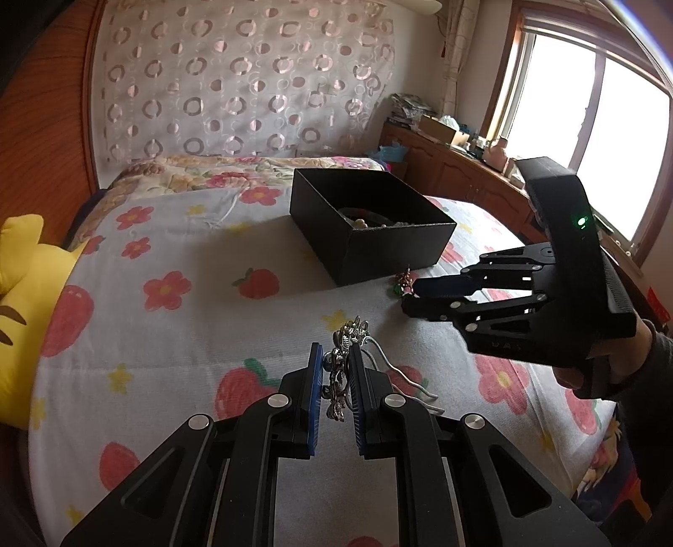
- Camera distance of the spot at pixel column 243, row 343? [cm] Number only.
= 16.0
- How far from the camera would you say the spot at pixel column 160, row 240 is? [cm] Number only.
= 21.6
- Can you tell how much farther the camera is from the spot at pixel column 427, row 101 than from the spot at pixel column 216, row 270? [cm] Number only.
= 158.9
- Please report the distance between the lens and the spot at pixel column 369, row 143. [cm] Number only.
= 201.5
